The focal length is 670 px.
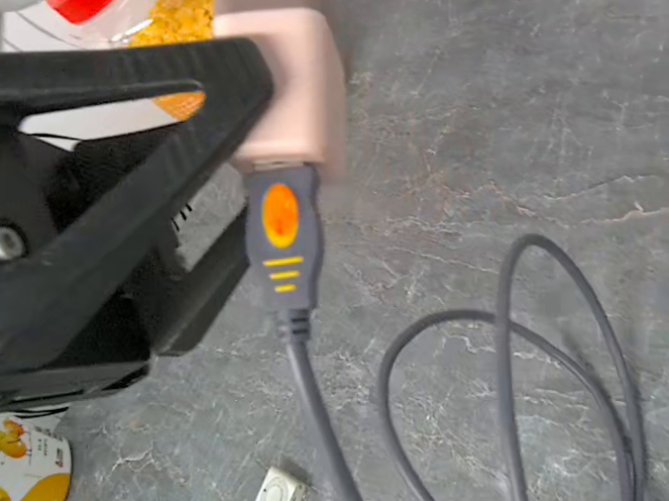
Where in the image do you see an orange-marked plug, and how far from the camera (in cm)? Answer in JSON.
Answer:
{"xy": [283, 238], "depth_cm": 16.5}

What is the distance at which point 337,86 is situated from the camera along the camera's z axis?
0.16 m

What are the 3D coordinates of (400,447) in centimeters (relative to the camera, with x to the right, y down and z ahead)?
(4.0, 10.3, 37.8)

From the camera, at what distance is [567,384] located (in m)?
0.33

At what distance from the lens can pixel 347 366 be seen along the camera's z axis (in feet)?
1.43

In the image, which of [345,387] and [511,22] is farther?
[511,22]

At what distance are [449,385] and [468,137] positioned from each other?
163mm

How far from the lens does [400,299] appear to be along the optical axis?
1.401ft

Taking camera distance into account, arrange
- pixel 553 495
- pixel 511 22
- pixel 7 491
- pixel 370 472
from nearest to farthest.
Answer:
1. pixel 553 495
2. pixel 370 472
3. pixel 511 22
4. pixel 7 491

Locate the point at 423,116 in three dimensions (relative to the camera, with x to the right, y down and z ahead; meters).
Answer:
(0.068, -0.094, 0.487)

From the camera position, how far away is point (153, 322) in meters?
0.21

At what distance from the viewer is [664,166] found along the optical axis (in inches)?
13.25

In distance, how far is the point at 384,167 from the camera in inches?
19.39

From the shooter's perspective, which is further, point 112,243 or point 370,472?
point 370,472

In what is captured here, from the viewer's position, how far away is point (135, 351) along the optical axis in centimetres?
20.1

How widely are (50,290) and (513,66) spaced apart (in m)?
0.37

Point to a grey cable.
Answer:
[515, 430]

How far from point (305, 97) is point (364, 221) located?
1.077 feet
